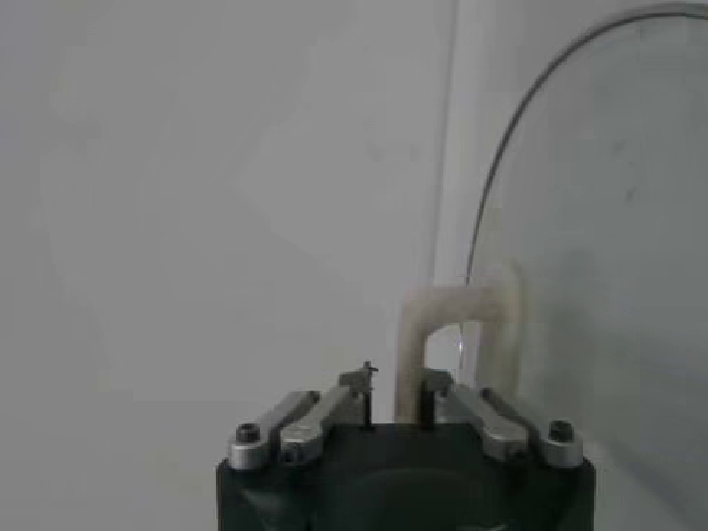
<question>What is the depth value of point <140, 77>, in inches?</question>
<answer>~16.3 inches</answer>
<question>From where this photo was taken, how far away is point <15, 201>, in inches?</question>
<answer>~16.0 inches</answer>
<question>If you measured from the camera, would point <490, 78> or point <159, 299> be closer?</question>
<answer>point <490, 78></answer>
<question>So which is further, point <310, 228> or point <576, 136>?</question>
<answer>point <310, 228></answer>
<question>camera to point <247, 267> distance pls
Measure in inches.</question>
<answer>~17.6 inches</answer>
<question>How far apart, point to point, are point <140, 77> and point <490, 78>, in inches?</question>
<answer>~11.6 inches</answer>
